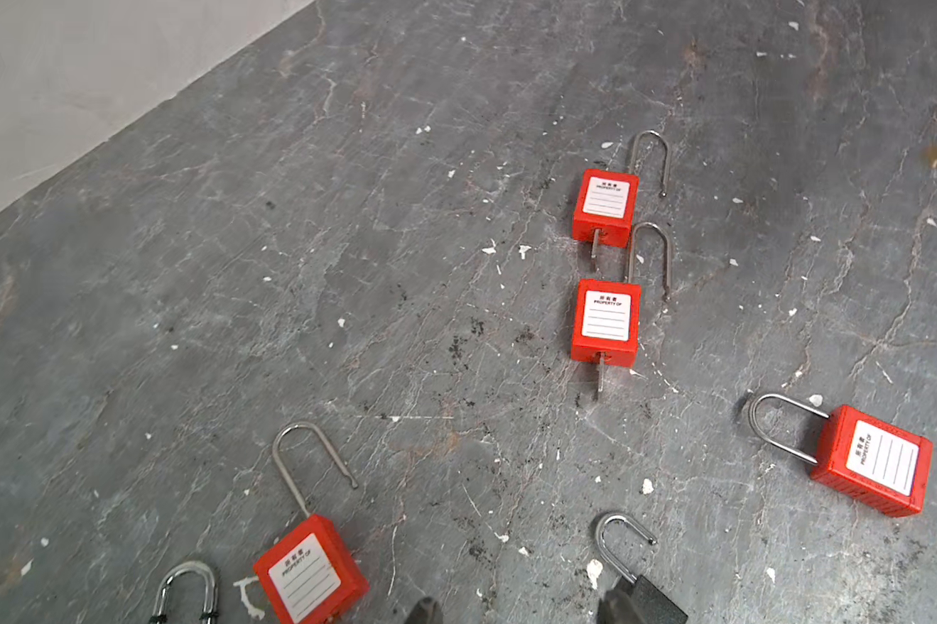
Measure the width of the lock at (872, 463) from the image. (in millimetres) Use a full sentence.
The real-world width of the lock at (872, 463) is close to 41 mm.
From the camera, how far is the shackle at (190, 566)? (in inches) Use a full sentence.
Relative to the camera, the shackle at (190, 566) sits at a depth of 10.2 in.
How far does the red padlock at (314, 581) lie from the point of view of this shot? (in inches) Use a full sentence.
From the viewpoint of this photo, the red padlock at (314, 581) is 9.4 in away.
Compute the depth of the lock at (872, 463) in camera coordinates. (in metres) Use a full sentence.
The lock at (872, 463) has a depth from the camera of 0.245 m.
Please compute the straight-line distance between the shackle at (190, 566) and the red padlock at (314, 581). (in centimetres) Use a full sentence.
Between the shackle at (190, 566) and the red padlock at (314, 581), the distance is 7.9 cm.
